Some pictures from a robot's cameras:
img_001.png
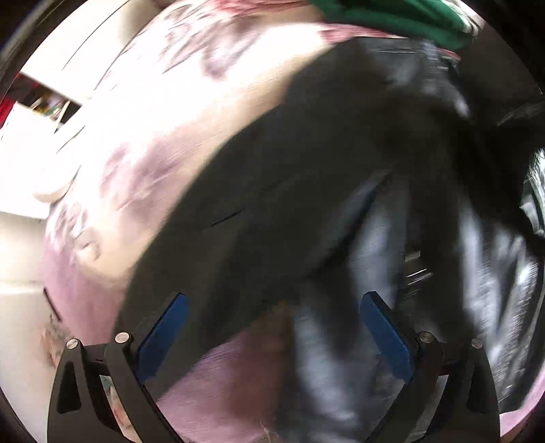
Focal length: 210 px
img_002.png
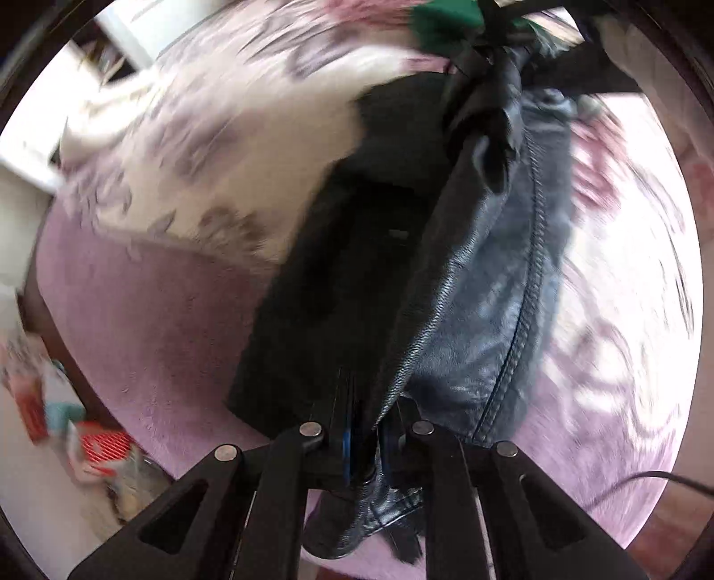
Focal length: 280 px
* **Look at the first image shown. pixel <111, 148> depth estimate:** 28.0 cm
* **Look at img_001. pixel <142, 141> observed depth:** 26.1 cm
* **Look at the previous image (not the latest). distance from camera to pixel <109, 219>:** 26.6 cm
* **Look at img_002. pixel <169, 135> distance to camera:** 31.2 cm
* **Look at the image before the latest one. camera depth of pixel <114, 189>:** 26.7 cm
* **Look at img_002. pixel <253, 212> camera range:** 26.5 cm
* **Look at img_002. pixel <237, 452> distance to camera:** 6.2 cm
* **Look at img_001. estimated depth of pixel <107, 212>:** 26.8 cm
